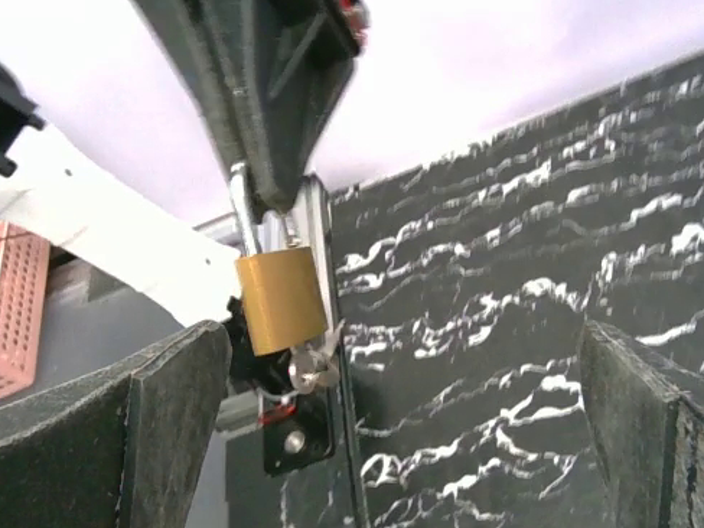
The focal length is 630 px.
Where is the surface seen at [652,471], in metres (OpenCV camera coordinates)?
(0.048, 0.033, 0.095)

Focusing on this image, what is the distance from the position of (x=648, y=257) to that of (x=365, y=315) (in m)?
0.290

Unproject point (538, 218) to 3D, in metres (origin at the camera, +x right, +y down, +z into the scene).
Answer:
(0.198, -0.048, 0.645)

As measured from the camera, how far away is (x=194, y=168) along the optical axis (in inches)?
32.54

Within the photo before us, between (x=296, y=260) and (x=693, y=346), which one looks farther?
(x=693, y=346)

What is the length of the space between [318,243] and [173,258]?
0.903 feet

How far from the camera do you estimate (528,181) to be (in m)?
0.686

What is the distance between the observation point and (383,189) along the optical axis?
784 mm

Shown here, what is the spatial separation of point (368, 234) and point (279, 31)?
51.5cm

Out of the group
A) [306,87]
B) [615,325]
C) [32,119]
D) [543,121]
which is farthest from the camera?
[543,121]

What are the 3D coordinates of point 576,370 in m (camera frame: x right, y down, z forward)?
(0.194, 0.092, 0.521)

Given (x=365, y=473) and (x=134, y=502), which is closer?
(x=134, y=502)

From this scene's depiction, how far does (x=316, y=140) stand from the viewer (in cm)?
23.7

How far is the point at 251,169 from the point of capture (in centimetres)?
21.2

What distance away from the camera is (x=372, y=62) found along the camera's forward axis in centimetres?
73.8

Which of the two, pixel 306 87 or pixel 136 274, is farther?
pixel 136 274

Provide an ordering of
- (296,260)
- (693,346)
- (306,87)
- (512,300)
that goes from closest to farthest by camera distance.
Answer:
1. (296,260)
2. (306,87)
3. (693,346)
4. (512,300)

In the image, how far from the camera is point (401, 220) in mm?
735

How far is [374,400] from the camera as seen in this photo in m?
0.594

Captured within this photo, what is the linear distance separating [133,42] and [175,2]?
538 mm

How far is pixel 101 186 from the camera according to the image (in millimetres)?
480

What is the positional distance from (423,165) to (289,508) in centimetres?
42.9

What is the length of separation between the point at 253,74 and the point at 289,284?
0.069 meters
